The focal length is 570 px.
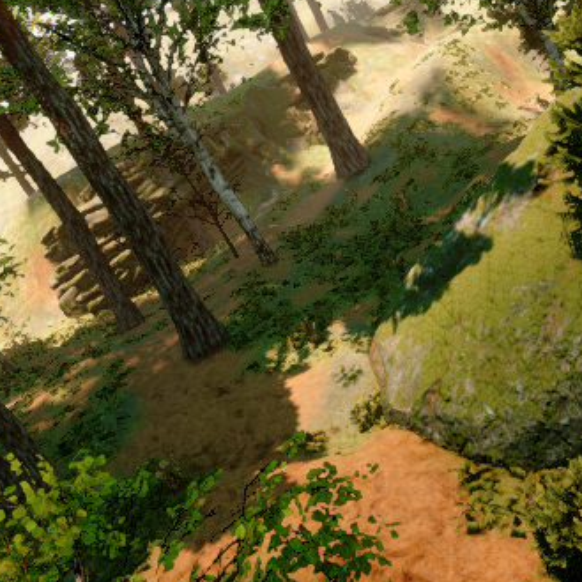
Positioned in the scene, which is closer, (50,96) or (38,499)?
(38,499)

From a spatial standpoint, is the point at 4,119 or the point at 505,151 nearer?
the point at 505,151

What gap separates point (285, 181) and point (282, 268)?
18264 mm

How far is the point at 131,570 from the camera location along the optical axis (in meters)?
11.1

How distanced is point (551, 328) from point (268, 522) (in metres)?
6.94

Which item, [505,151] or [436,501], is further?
[505,151]

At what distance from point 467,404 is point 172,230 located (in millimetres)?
28874

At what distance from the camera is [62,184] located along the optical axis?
38096 millimetres

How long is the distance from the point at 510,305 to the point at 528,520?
20.7 feet

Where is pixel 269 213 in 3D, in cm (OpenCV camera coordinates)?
(-129, -494, 3594)

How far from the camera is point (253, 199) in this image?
129 ft

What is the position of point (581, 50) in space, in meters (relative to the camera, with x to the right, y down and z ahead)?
(4.54, -3.76, 8.64)

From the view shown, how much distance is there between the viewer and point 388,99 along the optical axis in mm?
36479

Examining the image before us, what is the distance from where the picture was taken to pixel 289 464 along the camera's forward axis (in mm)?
11920

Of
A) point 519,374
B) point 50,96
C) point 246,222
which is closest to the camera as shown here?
point 519,374

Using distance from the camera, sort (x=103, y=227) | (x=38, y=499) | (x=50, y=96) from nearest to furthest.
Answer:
1. (x=38, y=499)
2. (x=50, y=96)
3. (x=103, y=227)

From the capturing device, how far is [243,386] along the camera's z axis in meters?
15.7

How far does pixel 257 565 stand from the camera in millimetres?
5300

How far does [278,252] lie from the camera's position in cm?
2518

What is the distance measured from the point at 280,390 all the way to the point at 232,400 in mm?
1516

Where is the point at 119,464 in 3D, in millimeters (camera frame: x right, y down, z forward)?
(-4534, 4606, 15282)

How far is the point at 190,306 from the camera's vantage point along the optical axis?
18505 mm

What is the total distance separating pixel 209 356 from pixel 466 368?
1005 centimetres
